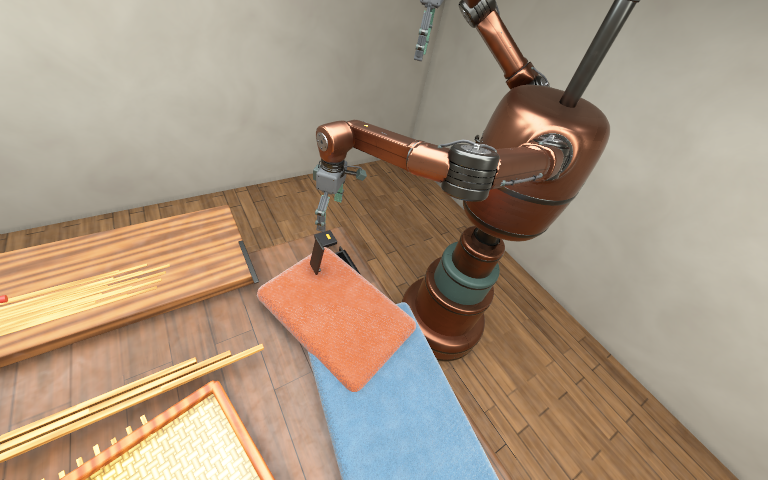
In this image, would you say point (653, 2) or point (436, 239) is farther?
point (436, 239)

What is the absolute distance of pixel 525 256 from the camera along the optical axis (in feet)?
8.07

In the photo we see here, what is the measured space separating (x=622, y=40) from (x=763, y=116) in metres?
0.68

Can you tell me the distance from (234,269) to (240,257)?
5.8 centimetres

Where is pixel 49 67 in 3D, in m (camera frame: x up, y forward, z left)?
(0.869, 1.588, 1.685)

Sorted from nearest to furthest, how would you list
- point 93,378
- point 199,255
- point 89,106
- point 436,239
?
point 93,378, point 199,255, point 89,106, point 436,239

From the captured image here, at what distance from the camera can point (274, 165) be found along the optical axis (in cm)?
264.4

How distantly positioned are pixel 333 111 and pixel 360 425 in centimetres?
233.7

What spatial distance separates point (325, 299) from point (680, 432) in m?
2.23

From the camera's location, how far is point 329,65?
230.5cm

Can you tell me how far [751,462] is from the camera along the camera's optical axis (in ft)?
5.33

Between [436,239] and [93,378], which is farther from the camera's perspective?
[436,239]

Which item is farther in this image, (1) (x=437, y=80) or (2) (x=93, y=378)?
(1) (x=437, y=80)

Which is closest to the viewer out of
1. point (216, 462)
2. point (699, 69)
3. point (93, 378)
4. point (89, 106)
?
point (216, 462)

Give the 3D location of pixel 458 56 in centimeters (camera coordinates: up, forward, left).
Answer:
(143.5, 246.5, -58.3)

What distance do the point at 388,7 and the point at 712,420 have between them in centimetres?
320.9

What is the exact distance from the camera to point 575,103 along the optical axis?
980 mm

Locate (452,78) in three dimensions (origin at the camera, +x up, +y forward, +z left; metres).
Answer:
(1.321, 2.577, -0.560)

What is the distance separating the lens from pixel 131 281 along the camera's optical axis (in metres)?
1.06

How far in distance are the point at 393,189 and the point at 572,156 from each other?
2.08 metres

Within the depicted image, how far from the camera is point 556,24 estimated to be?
5.960ft

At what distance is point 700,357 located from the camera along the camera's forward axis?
1.68 m

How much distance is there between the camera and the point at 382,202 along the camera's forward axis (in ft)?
9.13
